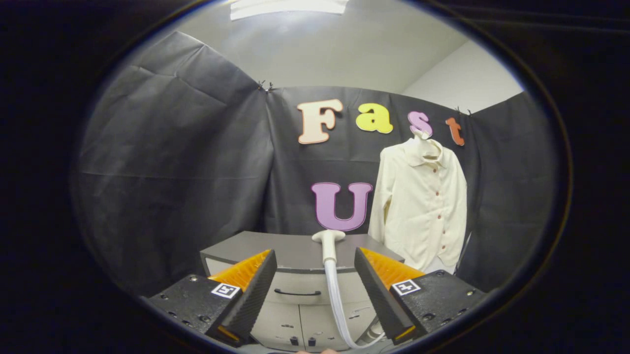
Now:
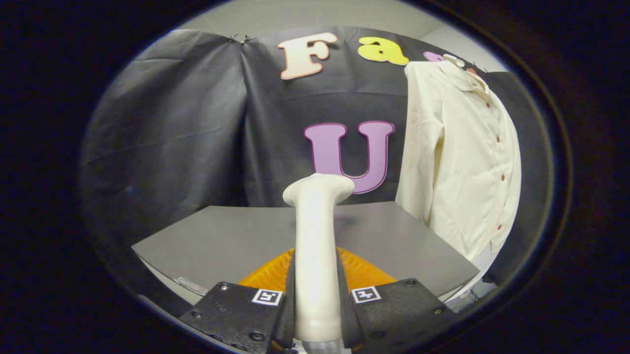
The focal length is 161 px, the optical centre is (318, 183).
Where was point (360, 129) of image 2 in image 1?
[349, 188]
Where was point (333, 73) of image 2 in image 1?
[336, 142]
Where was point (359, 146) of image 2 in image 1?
[348, 199]
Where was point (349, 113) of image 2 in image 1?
[343, 176]
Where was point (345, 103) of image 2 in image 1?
[341, 168]
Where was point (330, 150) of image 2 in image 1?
[328, 201]
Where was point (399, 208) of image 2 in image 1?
[370, 237]
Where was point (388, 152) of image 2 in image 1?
[366, 203]
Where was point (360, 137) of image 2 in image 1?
[348, 193]
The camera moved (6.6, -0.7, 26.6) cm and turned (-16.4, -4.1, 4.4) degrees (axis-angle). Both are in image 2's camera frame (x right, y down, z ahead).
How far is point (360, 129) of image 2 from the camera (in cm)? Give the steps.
In image 1: (349, 188)
Lens distortion: too large to triangulate
Depth ≈ 50.7 cm
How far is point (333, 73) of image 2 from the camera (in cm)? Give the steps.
In image 1: (336, 142)
Lens distortion: too large to triangulate
Depth ≈ 47.1 cm
